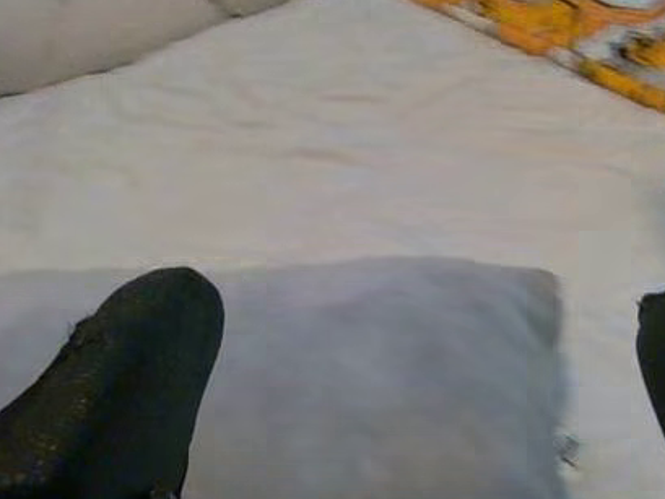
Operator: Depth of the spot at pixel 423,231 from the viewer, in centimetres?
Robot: 51.3
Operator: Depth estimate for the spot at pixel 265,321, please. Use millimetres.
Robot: 252
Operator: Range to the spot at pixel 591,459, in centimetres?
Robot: 31.9
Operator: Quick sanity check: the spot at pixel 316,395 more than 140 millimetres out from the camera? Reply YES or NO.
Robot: YES
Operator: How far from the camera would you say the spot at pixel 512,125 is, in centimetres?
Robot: 60.1
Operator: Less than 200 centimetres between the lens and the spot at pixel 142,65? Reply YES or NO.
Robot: YES
